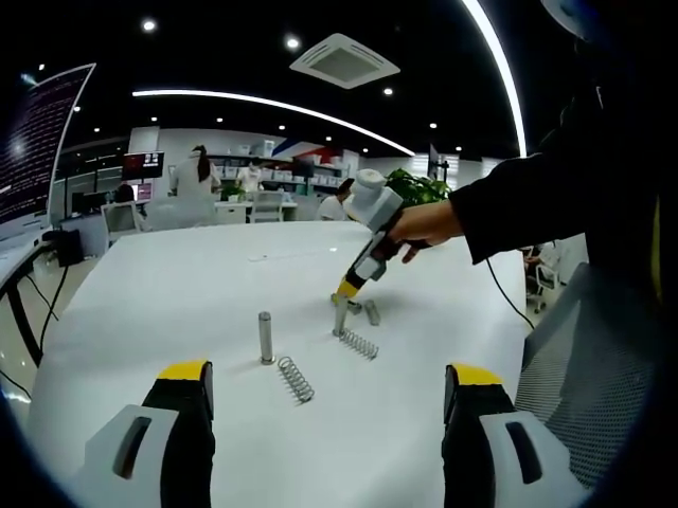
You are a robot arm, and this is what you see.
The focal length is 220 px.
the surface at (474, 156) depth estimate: 424 centimeters
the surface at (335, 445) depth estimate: 13 centimeters
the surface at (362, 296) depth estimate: 40 centimeters
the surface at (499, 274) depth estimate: 62 centimeters
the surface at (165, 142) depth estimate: 366 centimeters
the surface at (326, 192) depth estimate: 597 centimeters
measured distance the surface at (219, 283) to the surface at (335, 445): 35 centimeters
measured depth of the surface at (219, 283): 38 centimeters
